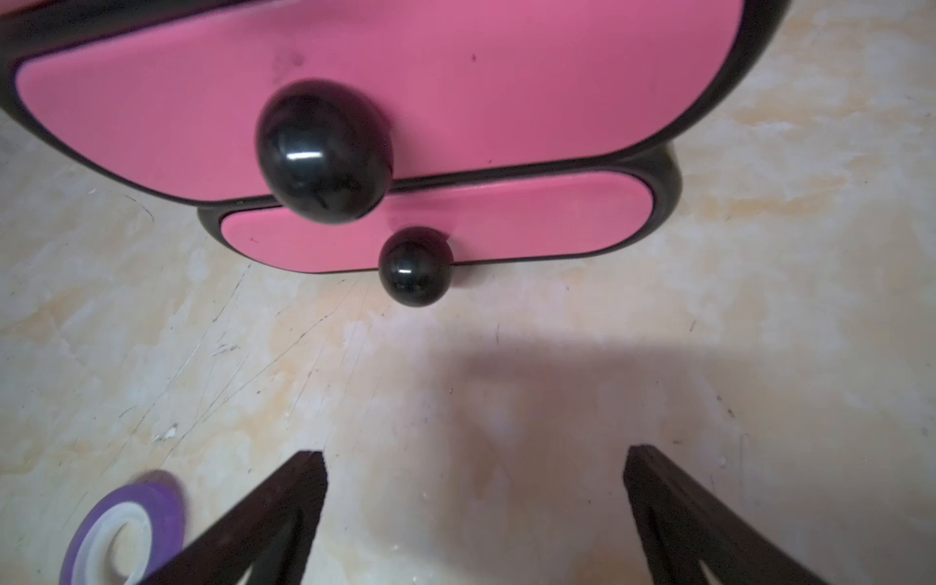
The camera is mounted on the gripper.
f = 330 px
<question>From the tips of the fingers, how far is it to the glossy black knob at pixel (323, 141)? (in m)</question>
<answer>0.091</answer>
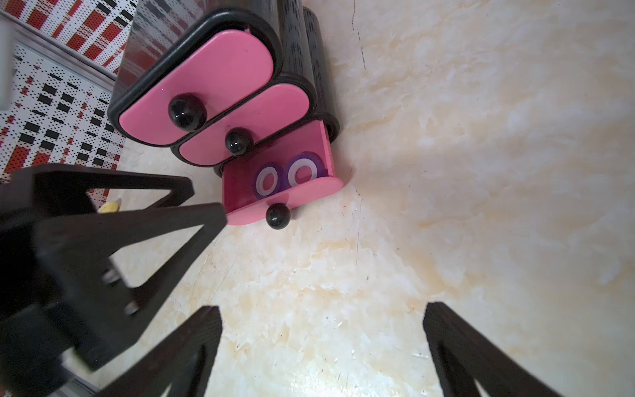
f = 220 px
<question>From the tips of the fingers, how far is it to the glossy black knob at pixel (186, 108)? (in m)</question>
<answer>0.197</answer>
